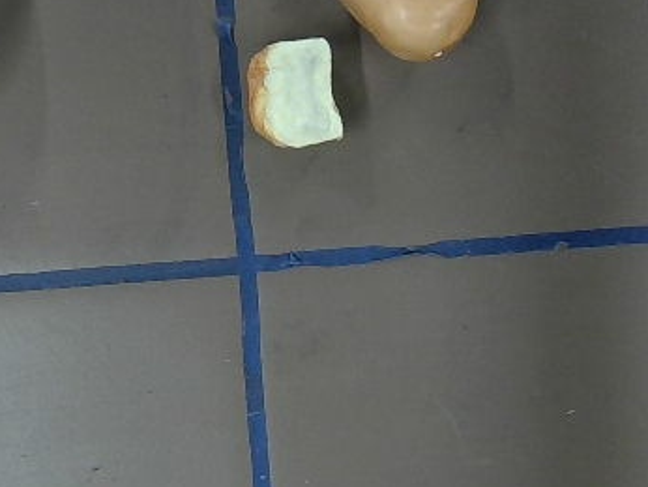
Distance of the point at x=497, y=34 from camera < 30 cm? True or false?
False

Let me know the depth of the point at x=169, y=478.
48.5 cm

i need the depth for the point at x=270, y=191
48.0 cm

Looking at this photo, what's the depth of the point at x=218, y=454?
48.7 cm

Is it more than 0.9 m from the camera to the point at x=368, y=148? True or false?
False

